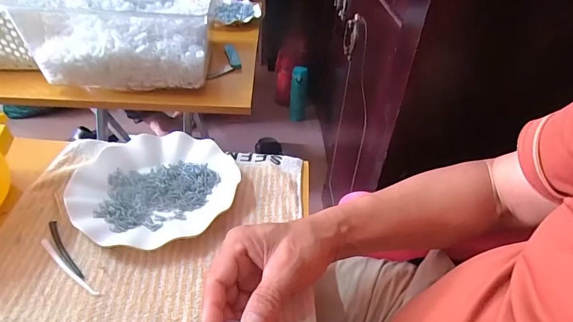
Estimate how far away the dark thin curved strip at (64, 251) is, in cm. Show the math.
Opposite edges: (52, 220), (81, 278)
True span ≈ 6.6 cm
Apparent span = √((81 − 52)² + (278 − 220)²) = 65 px
Focal length ≈ 360 px
Distance = focal length × true span / apparent span = 360 × 6.6 / 65 = 36.6 cm
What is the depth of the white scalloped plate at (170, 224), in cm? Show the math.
Opposite edges: (70, 219), (237, 165)
True span ≈ 21.2 cm
Apparent span = √((237 − 70)² + (219 − 165)²) = 176 px
Distance = focal length × true span / apparent span = 360 × 21.2 / 176 = 43.4 cm
